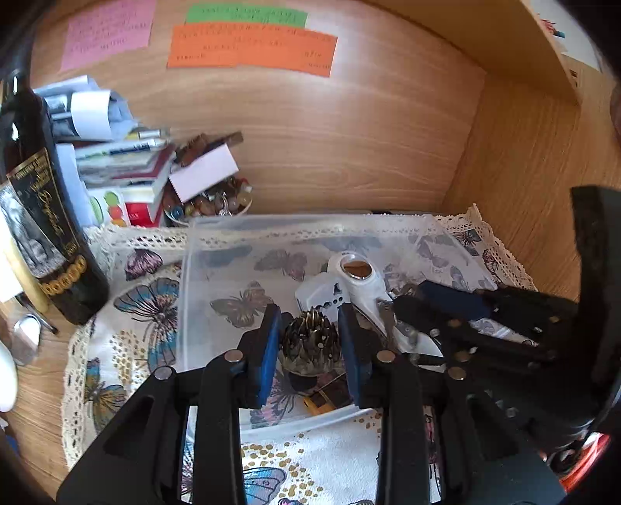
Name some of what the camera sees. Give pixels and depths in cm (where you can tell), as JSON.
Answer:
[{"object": "clear bin", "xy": [217, 272]}, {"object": "wooden back wall", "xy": [349, 148], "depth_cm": 33.1}]

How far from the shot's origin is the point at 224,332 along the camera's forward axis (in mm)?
180

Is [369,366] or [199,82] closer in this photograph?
[369,366]

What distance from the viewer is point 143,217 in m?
0.19

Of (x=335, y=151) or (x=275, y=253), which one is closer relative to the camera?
(x=275, y=253)

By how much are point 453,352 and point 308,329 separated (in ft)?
0.23

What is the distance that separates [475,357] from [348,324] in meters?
0.06

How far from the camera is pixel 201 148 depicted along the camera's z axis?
0.693 ft

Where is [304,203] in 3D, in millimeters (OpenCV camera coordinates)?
(-10, -74, 368)

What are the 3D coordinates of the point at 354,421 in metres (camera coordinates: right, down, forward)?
(0.032, 0.124, 0.140)

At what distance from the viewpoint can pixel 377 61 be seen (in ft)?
0.81

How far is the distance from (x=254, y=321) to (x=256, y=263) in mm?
73

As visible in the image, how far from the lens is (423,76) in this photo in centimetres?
27.0

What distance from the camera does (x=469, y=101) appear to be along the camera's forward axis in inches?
12.17

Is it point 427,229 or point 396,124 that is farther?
point 427,229

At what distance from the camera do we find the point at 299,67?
0.23 m

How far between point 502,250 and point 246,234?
41.2cm

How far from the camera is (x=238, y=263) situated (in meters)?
0.24
